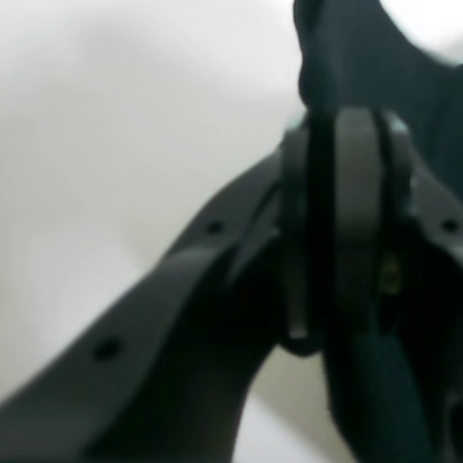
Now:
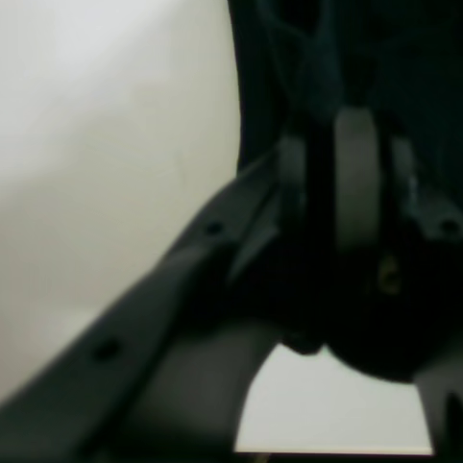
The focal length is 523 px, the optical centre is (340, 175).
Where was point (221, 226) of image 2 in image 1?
on the gripper
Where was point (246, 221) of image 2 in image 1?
on the gripper
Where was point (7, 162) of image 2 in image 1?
out of view
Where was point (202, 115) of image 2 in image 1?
out of view
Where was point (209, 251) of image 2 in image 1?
on the gripper
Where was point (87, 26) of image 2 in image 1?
out of view
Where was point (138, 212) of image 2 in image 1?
out of view
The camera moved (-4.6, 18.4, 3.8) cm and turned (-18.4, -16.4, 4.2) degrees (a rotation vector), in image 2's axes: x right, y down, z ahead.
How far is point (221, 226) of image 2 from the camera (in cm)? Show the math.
Match in image 1: it moves with the camera, so can't triangulate
Estimated depth ~ 8.8 cm
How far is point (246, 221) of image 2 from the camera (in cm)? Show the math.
Match in image 1: it moves with the camera, so can't triangulate
Estimated depth ~ 8.9 cm
